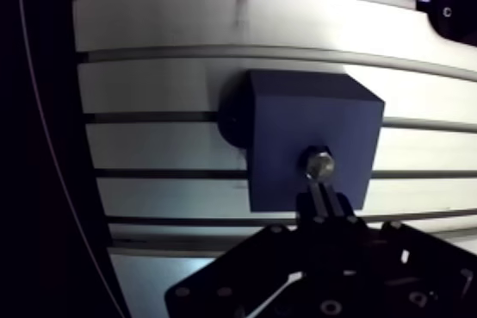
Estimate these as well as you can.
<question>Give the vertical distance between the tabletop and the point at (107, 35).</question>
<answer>about 0 in</answer>
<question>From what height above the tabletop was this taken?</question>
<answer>about 9 in</answer>
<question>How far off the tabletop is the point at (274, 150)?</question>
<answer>about 3 in</answer>
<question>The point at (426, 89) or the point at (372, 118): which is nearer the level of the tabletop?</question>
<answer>the point at (426, 89)</answer>
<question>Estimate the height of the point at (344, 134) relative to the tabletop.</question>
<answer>about 3 in</answer>
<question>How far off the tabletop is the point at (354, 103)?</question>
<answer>about 3 in</answer>
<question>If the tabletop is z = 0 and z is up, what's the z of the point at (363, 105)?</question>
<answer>about 3 in</answer>
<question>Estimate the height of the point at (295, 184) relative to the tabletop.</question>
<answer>about 3 in</answer>
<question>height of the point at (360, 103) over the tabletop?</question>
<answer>about 3 in</answer>
